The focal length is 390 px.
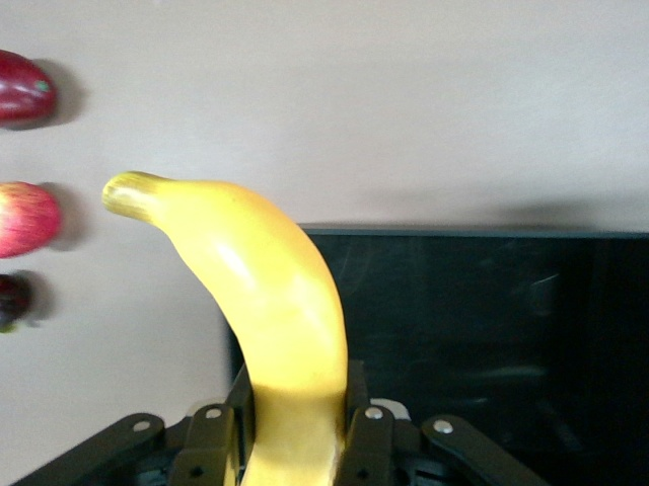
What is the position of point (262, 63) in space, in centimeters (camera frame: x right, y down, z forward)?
(-6.0, -16.7, 35.5)

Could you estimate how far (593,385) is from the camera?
1.192 ft

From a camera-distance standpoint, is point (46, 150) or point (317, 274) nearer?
point (317, 274)

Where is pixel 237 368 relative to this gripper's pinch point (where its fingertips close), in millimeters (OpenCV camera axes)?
(-84, 64, 245)

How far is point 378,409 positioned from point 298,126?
294mm

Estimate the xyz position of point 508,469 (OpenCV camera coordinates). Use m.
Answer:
(0.043, 0.053, 0.092)

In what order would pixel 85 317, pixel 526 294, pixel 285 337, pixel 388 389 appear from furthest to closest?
pixel 85 317 → pixel 388 389 → pixel 526 294 → pixel 285 337

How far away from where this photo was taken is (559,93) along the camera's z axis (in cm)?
32.6

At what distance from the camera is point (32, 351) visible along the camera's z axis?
449mm

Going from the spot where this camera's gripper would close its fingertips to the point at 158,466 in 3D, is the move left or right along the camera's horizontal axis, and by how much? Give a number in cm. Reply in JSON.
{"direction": "left", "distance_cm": 3.5}

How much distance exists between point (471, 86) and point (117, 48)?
329mm

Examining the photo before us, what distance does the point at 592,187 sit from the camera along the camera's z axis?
33.5 centimetres

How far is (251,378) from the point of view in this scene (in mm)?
134

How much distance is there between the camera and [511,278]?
35.7 centimetres

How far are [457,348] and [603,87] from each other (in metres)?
0.257

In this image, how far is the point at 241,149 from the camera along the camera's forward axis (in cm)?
37.2

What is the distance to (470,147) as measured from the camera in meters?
0.343

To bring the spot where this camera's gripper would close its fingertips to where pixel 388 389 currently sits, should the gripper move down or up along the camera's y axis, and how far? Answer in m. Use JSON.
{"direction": "down", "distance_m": 0.080}

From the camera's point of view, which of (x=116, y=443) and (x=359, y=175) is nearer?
(x=116, y=443)

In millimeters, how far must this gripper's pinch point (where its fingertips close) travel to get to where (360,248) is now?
220

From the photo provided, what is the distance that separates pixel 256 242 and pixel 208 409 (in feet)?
0.174

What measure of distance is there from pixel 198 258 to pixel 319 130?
0.846ft

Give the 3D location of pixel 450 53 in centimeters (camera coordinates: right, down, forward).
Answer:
(10.5, -16.5, 33.2)

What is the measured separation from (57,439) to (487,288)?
52.0cm

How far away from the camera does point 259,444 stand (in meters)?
0.132

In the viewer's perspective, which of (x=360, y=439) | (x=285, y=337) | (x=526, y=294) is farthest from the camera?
(x=526, y=294)

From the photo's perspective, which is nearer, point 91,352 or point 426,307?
point 426,307
